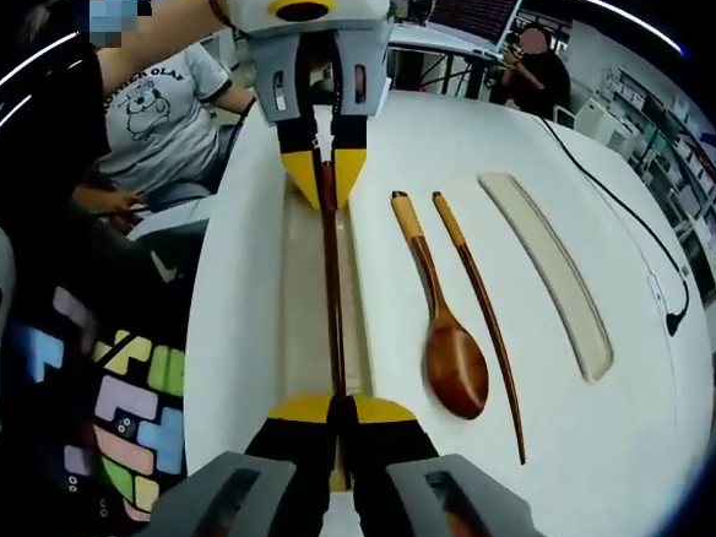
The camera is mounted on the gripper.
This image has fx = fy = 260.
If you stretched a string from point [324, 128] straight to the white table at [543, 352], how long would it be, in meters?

approximately 0.335 m

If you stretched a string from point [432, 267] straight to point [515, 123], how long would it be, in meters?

approximately 0.428 m

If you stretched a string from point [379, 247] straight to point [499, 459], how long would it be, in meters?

approximately 0.174 m

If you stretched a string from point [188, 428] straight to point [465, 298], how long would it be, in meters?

approximately 0.207 m

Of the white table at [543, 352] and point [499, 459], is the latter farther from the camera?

no

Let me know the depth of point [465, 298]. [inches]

approximately 6.8 in

